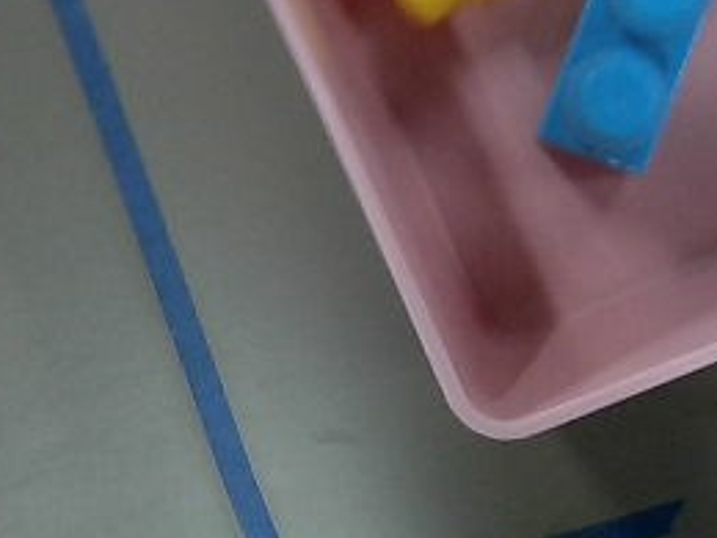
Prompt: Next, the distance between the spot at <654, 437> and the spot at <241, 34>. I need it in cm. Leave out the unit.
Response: 17.7

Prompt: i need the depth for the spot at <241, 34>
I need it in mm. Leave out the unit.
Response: 393

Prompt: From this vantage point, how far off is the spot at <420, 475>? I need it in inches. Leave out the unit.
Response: 15.6

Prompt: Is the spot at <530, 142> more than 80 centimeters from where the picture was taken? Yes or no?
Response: No

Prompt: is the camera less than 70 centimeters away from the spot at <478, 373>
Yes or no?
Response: Yes

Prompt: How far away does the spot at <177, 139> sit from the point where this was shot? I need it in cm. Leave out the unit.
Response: 39.7

